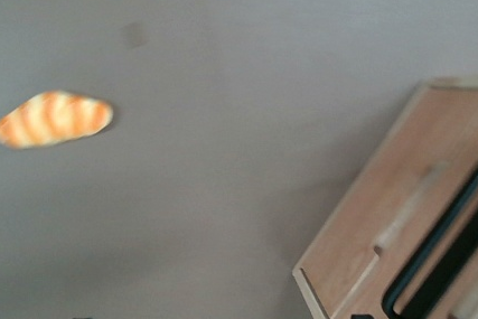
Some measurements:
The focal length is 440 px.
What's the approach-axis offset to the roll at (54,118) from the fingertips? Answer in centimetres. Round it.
38 centimetres

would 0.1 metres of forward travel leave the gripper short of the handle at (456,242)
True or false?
True

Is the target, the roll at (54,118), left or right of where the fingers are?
Left

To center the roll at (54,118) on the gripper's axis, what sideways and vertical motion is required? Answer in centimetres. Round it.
Left: 23 centimetres, then up: 5 centimetres

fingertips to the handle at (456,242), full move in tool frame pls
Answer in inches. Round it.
Right: 7 inches, then down: 2 inches, then forward: 8 inches

